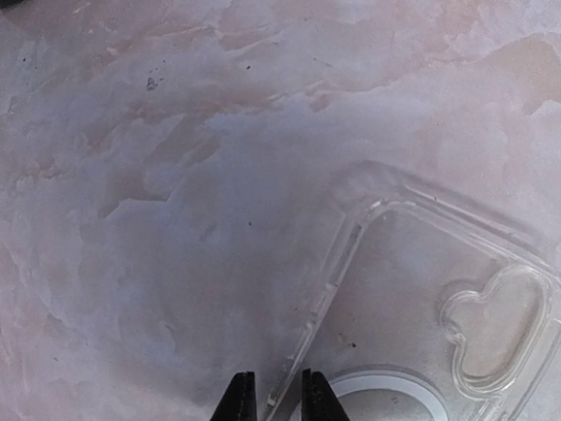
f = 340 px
Operator: what depth is point (397, 390) at
Reply in plain English.
Robot: Approximately 0.094 m.
Operator: Tell me how far into the scene point (523, 254) sits, measured from the camera. Reply in plain English.
Robot: Approximately 0.089 m.
Operator: Measure the straight-line distance from point (248, 94) to point (60, 125). Reply in plain English.
Robot: It's about 0.078 m.
Operator: What distance separates point (248, 94) from the camera? Reply in plain English.
Robot: Close to 0.103 m.
